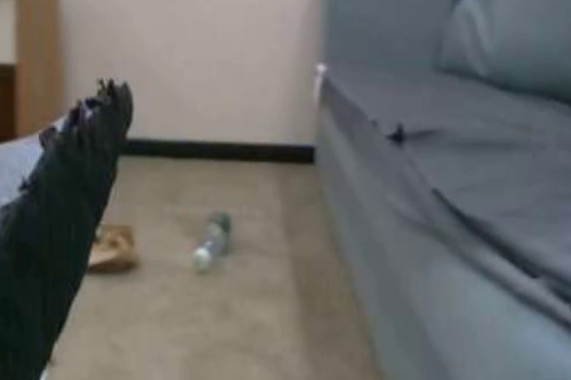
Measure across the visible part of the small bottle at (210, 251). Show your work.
Actual size ≈ 13.6 cm
Edge pixels: (202, 272), (226, 215)
Size in the image = sqrt((226 - 202)^2 + (272 - 215)^2) = 62 px
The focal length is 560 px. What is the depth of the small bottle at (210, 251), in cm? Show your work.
Depth = focal length * actual size / size in the image = 560 * 13.6 / 62 = 122.8 cm
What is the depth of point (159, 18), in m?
1.802
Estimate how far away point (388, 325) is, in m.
0.832
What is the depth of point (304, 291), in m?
1.181
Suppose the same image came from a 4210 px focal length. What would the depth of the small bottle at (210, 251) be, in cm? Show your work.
Depth = focal length * actual size / size in the image = 4210 * 13.6 / 62 = 923.5 cm
